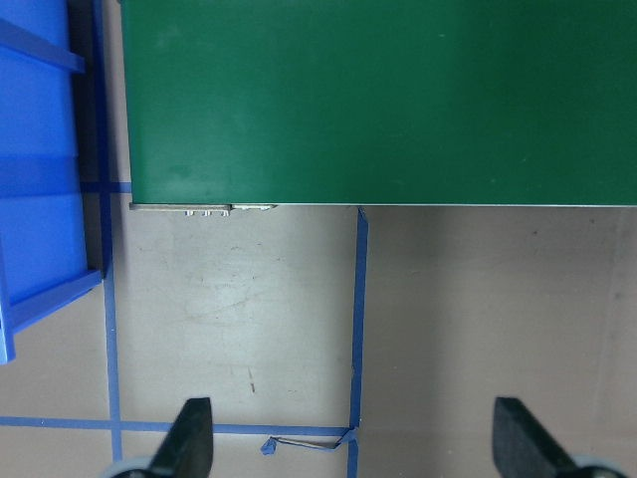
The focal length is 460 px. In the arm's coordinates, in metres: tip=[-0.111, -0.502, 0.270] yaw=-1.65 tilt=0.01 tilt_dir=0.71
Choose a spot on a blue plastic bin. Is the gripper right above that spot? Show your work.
Blue plastic bin: at (45, 274)
Where the gripper would land: (337, 269)
Gap right in the image ≈ -0.234 m
Gap up in the image ≈ 0.014 m
Image right, in the arm's axes = (cos(yaw), sin(yaw)) = (cos(-1.65), sin(-1.65)) = (-0.079, -0.997)
Image up, in the arm's axes = (-sin(yaw), cos(yaw)) = (0.997, -0.079)
Move = gap right · image right + gap up · image up = -0.234 · (-0.079, -0.997) + 0.014 · (0.997, -0.079) = (0.032, 0.232) m
Target = tip + move = (-0.111, -0.502) + (0.032, 0.232) = (-0.079, -0.270) m
Distance to move = √(0.032² + 0.232²) = 0.234 m
Lined up (within 0.02 m)? 0.234 ≥ 0.02, so no
